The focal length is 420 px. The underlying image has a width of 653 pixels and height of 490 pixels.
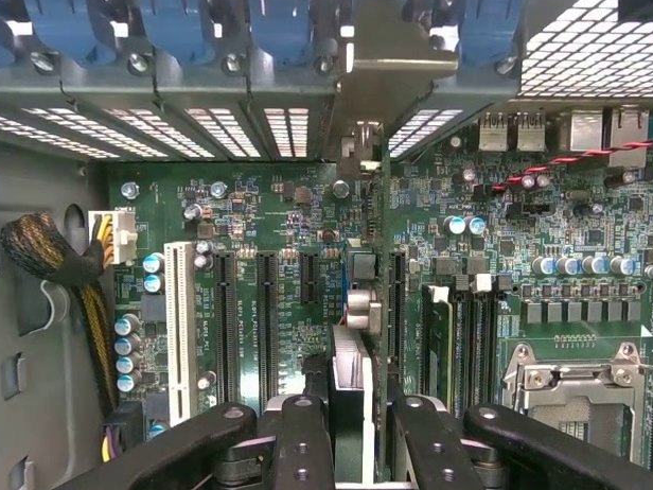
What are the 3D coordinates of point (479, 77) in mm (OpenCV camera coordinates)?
(35, -38, 94)

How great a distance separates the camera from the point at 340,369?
122mm

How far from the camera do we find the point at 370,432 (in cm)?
11.5

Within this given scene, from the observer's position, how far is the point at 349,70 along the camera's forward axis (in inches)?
3.35

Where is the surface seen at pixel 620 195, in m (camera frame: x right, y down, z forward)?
(0.148, -0.025, 0.208)

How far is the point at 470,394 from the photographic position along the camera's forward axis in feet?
0.679

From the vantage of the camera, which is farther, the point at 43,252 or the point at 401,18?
the point at 43,252

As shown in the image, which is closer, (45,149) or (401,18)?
(401,18)

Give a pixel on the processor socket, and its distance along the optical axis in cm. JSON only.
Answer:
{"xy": [581, 383], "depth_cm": 20.7}

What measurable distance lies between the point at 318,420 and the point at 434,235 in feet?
0.419

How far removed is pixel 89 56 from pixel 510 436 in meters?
0.121

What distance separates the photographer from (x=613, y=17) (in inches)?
4.05

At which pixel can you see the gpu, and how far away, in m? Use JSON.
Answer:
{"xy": [350, 383], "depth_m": 0.118}

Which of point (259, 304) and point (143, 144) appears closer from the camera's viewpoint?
point (143, 144)

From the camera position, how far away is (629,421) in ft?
0.698

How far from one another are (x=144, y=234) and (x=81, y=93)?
0.114 meters

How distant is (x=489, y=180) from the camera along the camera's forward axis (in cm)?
20.4

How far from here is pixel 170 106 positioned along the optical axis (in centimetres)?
10.2

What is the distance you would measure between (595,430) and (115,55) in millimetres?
259
